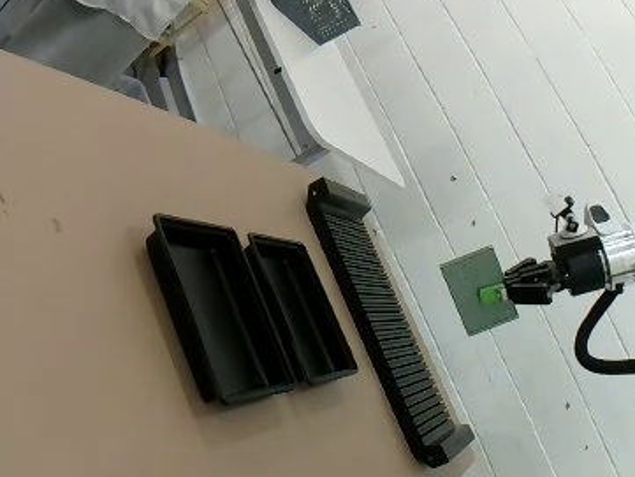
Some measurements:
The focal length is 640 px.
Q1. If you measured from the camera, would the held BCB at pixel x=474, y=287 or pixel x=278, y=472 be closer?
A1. pixel x=278, y=472

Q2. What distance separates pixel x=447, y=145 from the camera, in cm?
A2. 220.8 cm

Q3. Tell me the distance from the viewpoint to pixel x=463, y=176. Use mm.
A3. 2169 mm

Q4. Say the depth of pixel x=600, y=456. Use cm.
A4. 181.7 cm

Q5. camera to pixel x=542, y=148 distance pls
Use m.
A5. 2.059 m

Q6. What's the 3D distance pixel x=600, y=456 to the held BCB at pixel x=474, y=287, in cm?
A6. 134.1 cm

